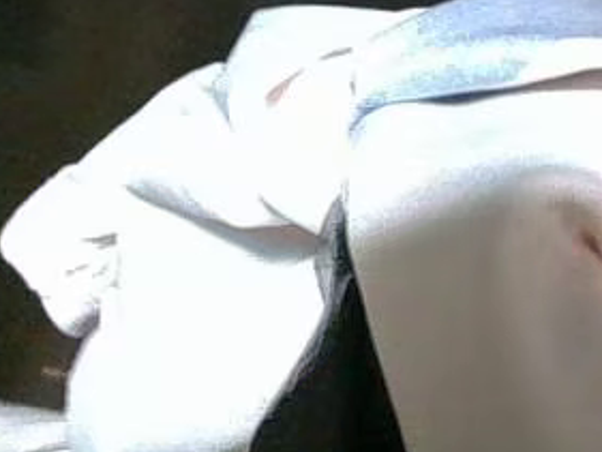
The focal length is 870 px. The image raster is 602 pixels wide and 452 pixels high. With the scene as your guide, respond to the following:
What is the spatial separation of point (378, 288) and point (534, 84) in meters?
0.02

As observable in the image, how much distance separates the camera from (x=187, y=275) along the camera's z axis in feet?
0.42

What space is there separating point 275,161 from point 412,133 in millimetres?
37

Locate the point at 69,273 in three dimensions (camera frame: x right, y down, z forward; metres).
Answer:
(-0.038, 0.008, 0.153)

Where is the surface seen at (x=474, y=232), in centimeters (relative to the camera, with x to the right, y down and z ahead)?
(1.2, 0.0, 6.0)

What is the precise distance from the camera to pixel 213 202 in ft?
0.38

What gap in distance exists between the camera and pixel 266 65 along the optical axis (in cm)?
10.4

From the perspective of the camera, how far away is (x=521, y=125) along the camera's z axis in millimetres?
65

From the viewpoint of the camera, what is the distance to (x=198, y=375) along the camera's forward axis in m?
0.12

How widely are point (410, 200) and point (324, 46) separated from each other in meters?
0.04

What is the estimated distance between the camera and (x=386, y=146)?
0.07 m

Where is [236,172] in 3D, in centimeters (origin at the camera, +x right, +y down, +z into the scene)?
(-0.8, -0.7, 11.0)

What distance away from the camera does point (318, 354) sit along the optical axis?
0.07m

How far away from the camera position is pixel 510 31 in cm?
7.2

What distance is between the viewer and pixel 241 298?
0.403 ft

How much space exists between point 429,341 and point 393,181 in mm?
13
